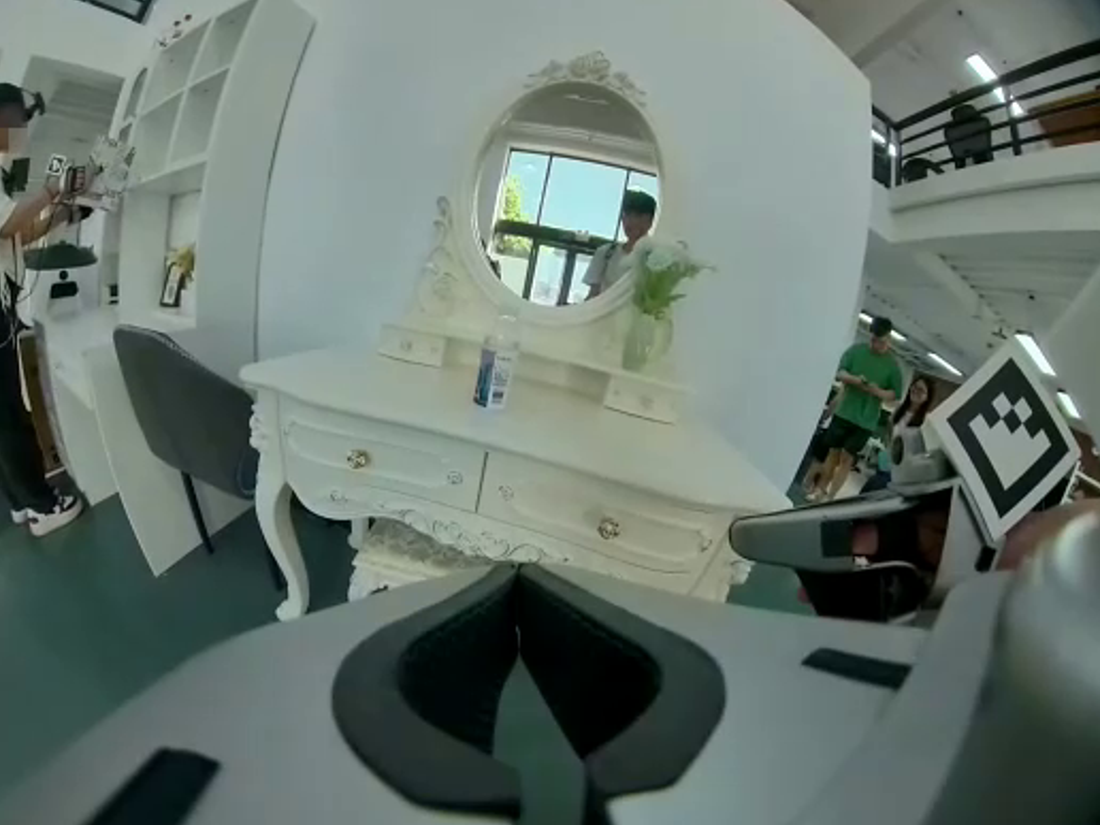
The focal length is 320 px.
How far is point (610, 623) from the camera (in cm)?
6.8
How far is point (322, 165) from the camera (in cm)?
76.6
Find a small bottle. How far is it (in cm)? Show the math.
Location: (499, 350)
Edge pixels: (490, 409), (506, 316)
Size in the image = √((506 - 490)² + (409 - 316)²) = 94 px
Real size ≈ 15.0 cm
Distance = focal length · real size / size in the image = 320 · 15.0 / 94 = 51.1 cm
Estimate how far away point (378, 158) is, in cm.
73.8
